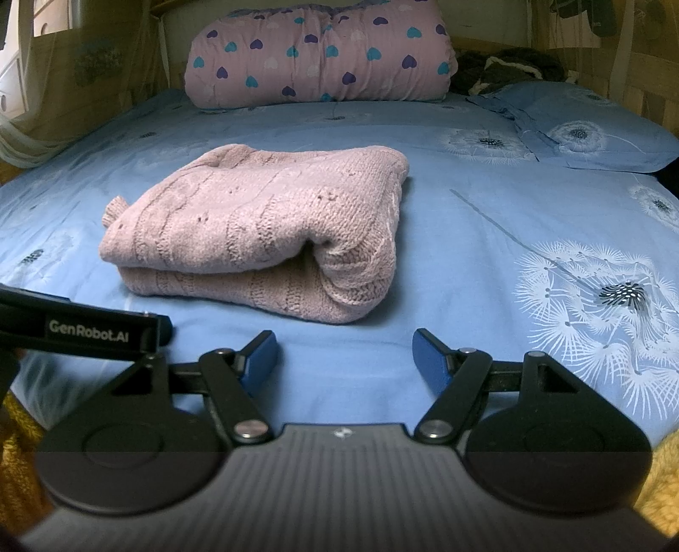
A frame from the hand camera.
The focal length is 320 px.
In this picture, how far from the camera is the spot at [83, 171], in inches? 23 inches
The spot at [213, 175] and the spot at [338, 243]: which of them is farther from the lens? the spot at [213, 175]
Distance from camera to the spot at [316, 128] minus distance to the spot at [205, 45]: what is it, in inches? -7 inches
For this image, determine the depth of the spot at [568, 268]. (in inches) 7 inches
